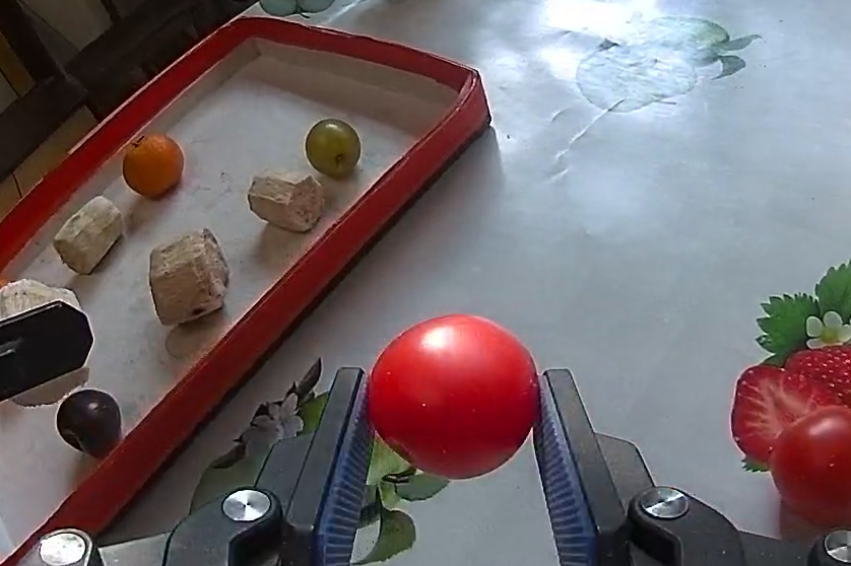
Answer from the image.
Imagine walking toward the camera from a point far beyond both objects along its line of sight. Which would you reach second, the red tomato near (452, 395) or the beige chunk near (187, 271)?
the red tomato

To drag a cursor across this photo from the beige chunk to the red tomato near (452, 395), which way would you move the mouse, left or right?
right

Is the beige chunk's pixel column index in the image lower than the red tomato near (452, 395)'s?
yes

Someone ordered these by distance from the lens, farthest first: the green fruit near (333, 143), then the red tomato near (452, 395). Is that correct or wrong?
correct

If something struck the red-rimmed white tray near (243, 96) on its left as seen in the photo, would the red-rimmed white tray near (243, 96) move toward the middle or the edge of the frame?
the middle

